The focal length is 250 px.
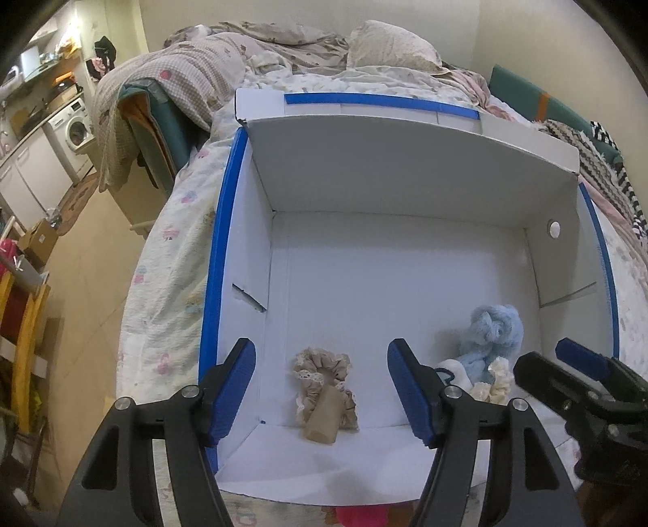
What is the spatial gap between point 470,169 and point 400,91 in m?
0.638

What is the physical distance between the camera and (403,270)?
0.237 meters

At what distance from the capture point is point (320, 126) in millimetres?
151

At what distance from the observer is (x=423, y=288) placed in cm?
23.1

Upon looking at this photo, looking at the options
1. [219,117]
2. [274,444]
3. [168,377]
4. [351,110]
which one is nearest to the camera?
[274,444]

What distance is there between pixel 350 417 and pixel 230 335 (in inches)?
4.74

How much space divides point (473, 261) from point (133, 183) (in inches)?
35.69

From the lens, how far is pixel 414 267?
0.238m

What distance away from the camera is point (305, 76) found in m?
0.709

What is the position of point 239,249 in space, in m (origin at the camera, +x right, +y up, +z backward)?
(-0.052, 0.017, -0.152)

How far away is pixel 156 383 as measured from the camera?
201 mm

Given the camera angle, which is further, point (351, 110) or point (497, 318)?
point (351, 110)

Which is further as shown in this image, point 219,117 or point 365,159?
point 219,117

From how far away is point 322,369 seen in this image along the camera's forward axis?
203mm

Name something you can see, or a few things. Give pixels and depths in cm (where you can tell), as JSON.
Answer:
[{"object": "bed", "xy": [170, 260], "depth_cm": 26.8}, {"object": "washing machine", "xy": [75, 128]}, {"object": "beige lace scrunchie", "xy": [324, 379]}, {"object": "pillow", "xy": [389, 45]}]

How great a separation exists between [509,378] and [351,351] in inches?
5.66

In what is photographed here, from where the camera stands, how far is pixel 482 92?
0.657 meters

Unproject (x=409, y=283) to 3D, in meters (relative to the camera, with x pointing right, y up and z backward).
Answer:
(0.086, -0.007, -0.233)
